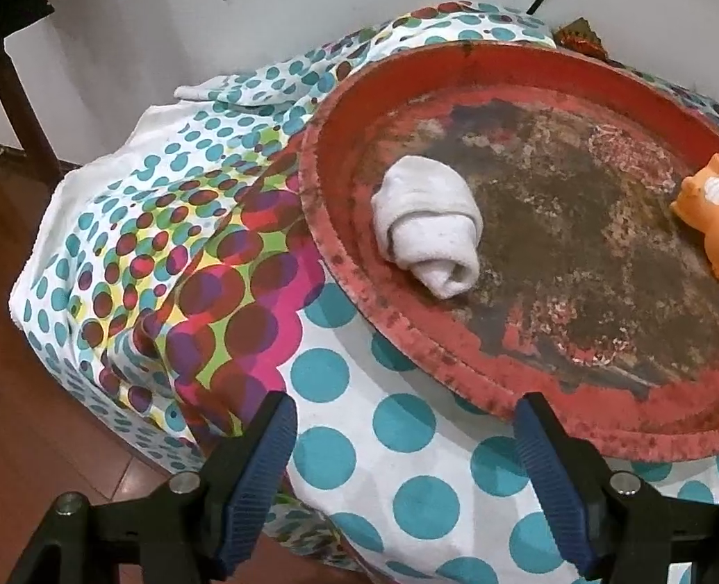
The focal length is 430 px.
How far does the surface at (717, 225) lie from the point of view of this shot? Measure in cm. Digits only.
18.4
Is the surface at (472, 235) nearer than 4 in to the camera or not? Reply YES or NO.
NO
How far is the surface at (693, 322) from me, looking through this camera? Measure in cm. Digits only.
17.8
